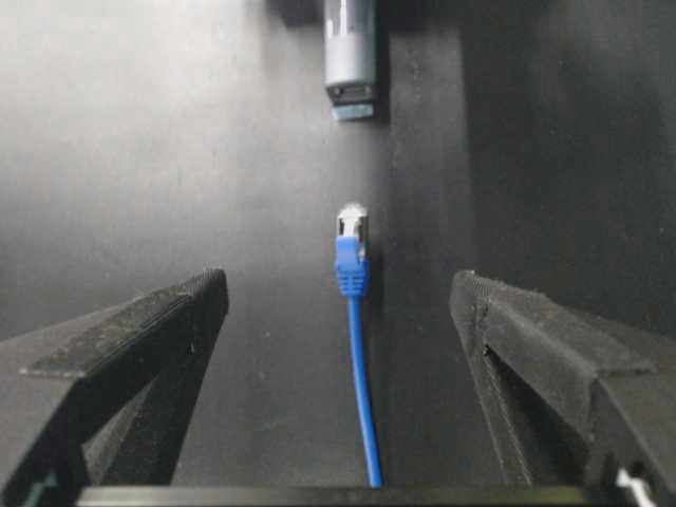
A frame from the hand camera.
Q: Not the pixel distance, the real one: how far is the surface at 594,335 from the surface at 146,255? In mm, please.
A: Roughly 229 mm in a straight line.
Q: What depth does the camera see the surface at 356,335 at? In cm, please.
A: The depth is 27.0 cm.
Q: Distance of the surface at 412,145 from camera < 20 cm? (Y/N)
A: N
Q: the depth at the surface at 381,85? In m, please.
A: Somewhere near 0.307 m.
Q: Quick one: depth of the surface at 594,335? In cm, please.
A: Roughly 10.4 cm from the viewpoint.
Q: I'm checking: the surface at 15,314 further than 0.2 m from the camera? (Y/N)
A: Y
